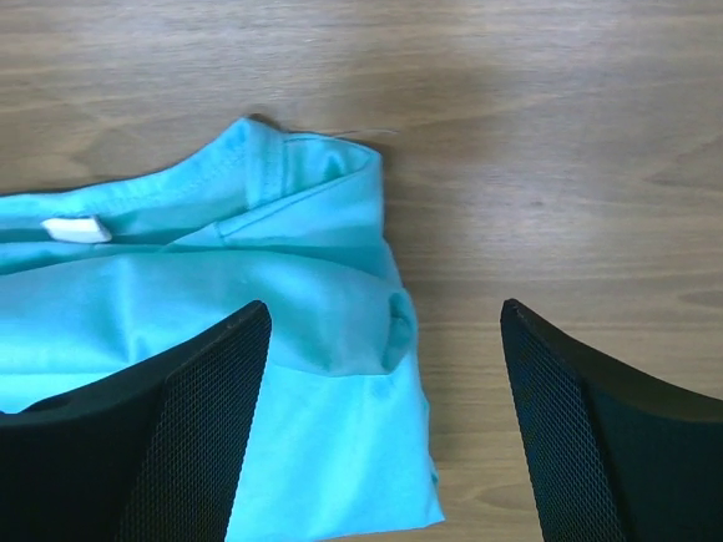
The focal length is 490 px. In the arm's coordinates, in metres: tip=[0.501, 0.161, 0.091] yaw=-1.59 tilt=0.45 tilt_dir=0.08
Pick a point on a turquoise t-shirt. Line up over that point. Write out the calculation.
Turquoise t-shirt: pixel (269, 214)
Where the gripper would land: (395, 223)
Gap right in the image ~ -0.047 m
Gap up in the image ~ 0.013 m
Image right, in the arm's axes = (cos(yaw), sin(yaw)) = (cos(-1.59), sin(-1.59)) = (-0.019, -1.000)
Image up, in the arm's axes = (-sin(yaw), cos(yaw)) = (1.000, -0.019)
Move = gap right * image right + gap up * image up = -0.047 * (-0.019, -1.000) + 0.013 * (1.000, -0.019) = (0.014, 0.047) m
Goal = tip + move = (0.501, 0.161) + (0.014, 0.047) = (0.515, 0.208) m
Length of the move = sqrt(0.014**2 + 0.047**2) = 0.049 m
Already lined up (within 0.02 m)? 0.049 >= 0.02, so no
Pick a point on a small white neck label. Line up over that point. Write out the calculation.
Small white neck label: pixel (65, 229)
Where the gripper would land: (395, 223)
Gap right in the image ~ -0.141 m
Gap up in the image ~ 0.002 m
Image right, in the arm's axes = (cos(yaw), sin(yaw)) = (cos(-1.59), sin(-1.59)) = (-0.019, -1.000)
Image up, in the arm's axes = (-sin(yaw), cos(yaw)) = (1.000, -0.019)
Move = gap right * image right + gap up * image up = -0.141 * (-0.019, -1.000) + 0.002 * (1.000, -0.019) = (0.005, 0.141) m
Goal = tip + move = (0.501, 0.161) + (0.005, 0.141) = (0.506, 0.302) m
Length of the move = sqrt(0.005**2 + 0.141**2) = 0.141 m
Already lined up (within 0.02 m)? 0.141 >= 0.02, so no
